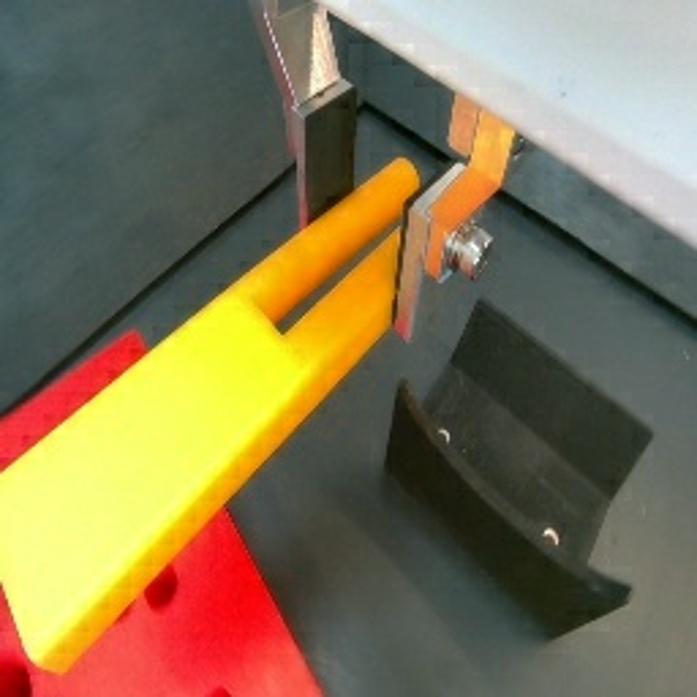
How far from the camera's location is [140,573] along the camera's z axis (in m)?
0.09

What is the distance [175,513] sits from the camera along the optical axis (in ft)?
0.31

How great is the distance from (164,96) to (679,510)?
42.6 cm

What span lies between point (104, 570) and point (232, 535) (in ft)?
0.42

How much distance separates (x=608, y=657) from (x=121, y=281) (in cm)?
36.7

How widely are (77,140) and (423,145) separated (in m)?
0.30

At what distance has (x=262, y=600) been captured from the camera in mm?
197

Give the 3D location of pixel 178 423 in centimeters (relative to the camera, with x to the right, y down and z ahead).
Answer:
(-4.0, 1.3, 10.5)

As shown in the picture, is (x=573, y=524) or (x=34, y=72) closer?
(x=573, y=524)

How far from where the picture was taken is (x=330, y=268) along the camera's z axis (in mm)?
149

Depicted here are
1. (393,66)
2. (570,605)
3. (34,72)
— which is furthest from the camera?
(393,66)

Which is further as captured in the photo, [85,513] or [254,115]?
[254,115]

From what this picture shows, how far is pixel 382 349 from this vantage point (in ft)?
1.05

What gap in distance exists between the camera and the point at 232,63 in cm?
36.6

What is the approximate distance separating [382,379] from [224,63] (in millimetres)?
244

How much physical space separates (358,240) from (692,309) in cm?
31.1

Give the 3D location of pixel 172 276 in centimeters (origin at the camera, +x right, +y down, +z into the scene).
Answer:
(-13.8, -4.7, 35.1)

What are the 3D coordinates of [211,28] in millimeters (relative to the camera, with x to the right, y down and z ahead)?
(-109, -203, 354)

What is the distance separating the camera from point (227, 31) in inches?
14.22

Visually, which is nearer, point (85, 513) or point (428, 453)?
point (85, 513)

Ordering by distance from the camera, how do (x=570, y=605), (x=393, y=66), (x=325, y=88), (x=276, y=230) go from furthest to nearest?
(x=393, y=66), (x=276, y=230), (x=570, y=605), (x=325, y=88)

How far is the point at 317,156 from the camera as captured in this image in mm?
141

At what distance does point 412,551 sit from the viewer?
0.839ft
